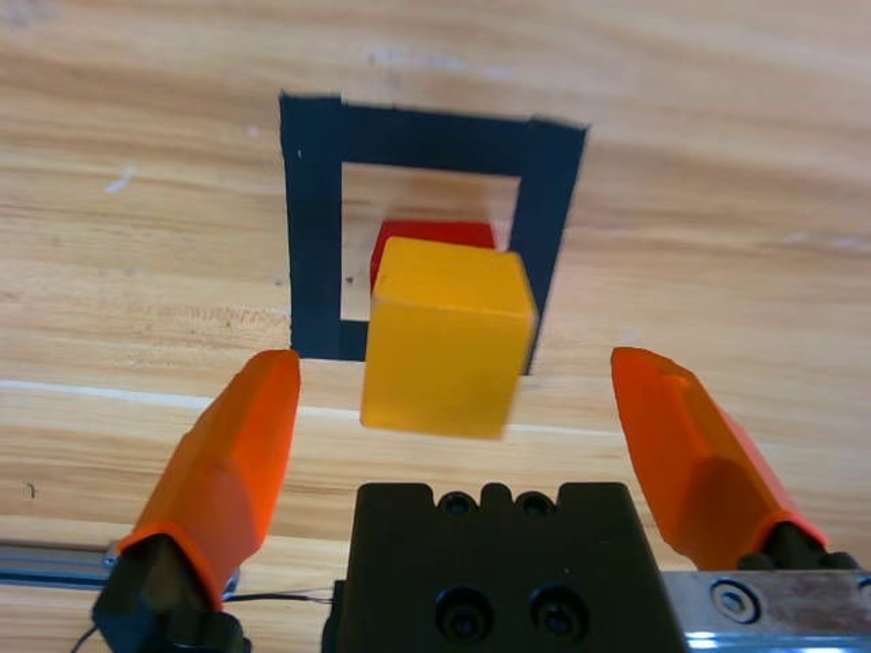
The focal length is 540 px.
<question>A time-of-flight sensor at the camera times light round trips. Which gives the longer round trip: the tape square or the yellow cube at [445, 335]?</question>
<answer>the tape square</answer>
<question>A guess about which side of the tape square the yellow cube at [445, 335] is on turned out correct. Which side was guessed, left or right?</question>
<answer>right</answer>
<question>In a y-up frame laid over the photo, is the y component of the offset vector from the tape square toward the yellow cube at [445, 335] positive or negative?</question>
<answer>negative</answer>
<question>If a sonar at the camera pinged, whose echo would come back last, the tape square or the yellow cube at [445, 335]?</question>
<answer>the tape square</answer>
